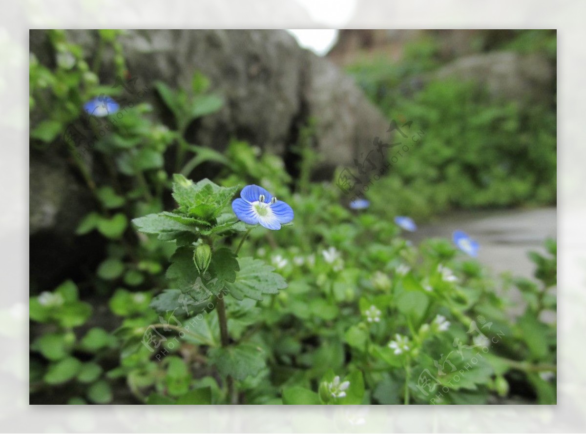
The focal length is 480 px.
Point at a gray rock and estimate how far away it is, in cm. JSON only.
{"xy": [246, 111], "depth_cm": 37.8}
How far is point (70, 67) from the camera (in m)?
0.272
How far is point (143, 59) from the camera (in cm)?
30.8
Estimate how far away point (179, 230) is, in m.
0.165
